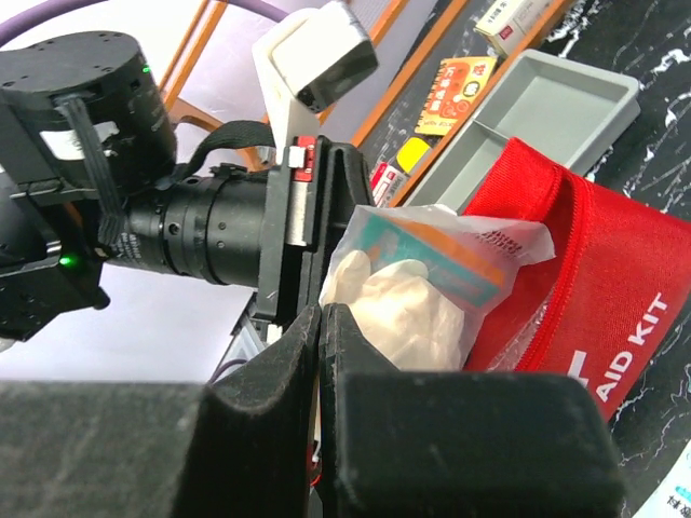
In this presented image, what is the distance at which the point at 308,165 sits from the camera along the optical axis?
19.1 cm

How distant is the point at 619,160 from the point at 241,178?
33.2cm

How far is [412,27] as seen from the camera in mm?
642

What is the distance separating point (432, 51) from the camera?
1.961ft

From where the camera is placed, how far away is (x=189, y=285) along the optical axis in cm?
71.6

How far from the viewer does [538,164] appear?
0.19 m

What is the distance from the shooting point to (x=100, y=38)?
0.18 meters

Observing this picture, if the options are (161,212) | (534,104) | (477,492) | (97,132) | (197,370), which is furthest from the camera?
(197,370)

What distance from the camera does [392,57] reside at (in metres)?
0.65

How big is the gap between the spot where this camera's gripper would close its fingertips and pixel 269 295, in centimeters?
5.3

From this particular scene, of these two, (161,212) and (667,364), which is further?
(667,364)

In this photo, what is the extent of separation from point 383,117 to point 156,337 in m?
0.53

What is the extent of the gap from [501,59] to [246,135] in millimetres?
425

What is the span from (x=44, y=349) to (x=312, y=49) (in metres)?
0.69

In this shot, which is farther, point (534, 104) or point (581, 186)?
point (534, 104)

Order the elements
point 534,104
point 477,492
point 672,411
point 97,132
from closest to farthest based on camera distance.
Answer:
point 477,492 → point 97,132 → point 672,411 → point 534,104

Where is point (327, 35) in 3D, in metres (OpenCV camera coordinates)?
(-0.008, -0.101, 0.187)

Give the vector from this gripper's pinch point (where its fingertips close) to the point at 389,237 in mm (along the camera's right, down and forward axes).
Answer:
(23, -26, 3)

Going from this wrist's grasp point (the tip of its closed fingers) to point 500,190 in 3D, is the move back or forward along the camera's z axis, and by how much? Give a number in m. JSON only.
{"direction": "forward", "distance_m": 0.039}

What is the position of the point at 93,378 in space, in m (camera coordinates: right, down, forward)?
(-0.427, 0.195, 0.710)

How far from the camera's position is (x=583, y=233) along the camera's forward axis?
0.583 ft

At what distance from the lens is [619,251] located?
0.600 feet

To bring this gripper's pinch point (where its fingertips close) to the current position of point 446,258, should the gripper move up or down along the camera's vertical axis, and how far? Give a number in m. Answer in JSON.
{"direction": "up", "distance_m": 0.018}

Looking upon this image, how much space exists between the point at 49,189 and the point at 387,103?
522 millimetres

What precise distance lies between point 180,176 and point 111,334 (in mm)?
586

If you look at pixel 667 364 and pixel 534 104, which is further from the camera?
pixel 534 104

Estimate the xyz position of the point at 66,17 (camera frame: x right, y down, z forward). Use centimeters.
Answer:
(-32.5, -28.5, 48.8)
